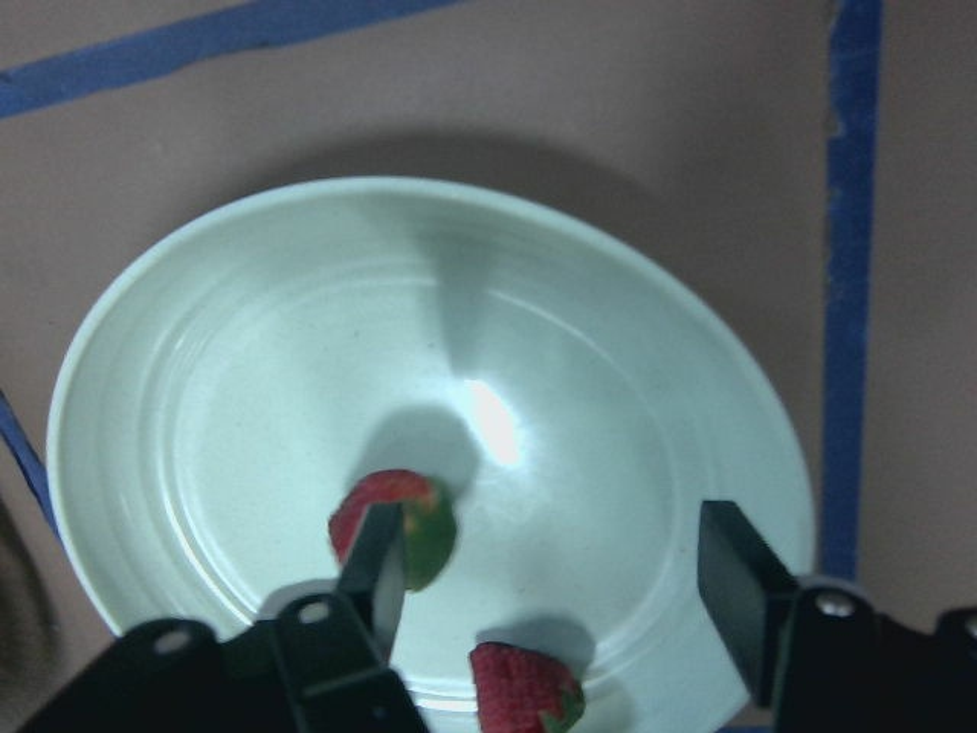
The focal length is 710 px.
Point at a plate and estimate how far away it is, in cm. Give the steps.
Pixel: (327, 332)
Edges: (76, 338), (806, 569)
Apparent span = √((806 − 76)² + (569 − 338)²) = 766 px
Physical span ≈ 18.1 cm
Depth = focal length × physical span ÷ apparent span = 710 × 18.1 ÷ 766 = 16.8 cm
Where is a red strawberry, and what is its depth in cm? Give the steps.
Pixel: (527, 691)
Edges: (477, 687), (580, 687)
Apparent span = 580 − 477 = 103 px
Physical span ≈ 3.1 cm
Depth = focal length × physical span ÷ apparent span = 710 × 3.1 ÷ 103 = 21.4 cm
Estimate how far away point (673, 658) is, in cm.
20.5
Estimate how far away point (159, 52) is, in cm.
16.0
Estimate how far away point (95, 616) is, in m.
0.250
